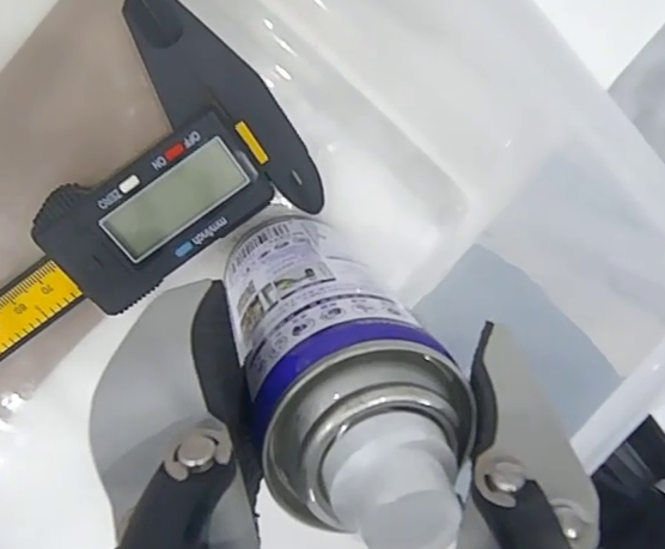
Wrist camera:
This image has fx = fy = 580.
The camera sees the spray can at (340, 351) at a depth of 107mm.
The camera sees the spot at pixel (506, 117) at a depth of 193mm.
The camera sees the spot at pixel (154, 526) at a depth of 82mm.
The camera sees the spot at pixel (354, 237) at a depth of 193mm.
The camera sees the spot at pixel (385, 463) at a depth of 97mm.
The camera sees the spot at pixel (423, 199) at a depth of 195mm.
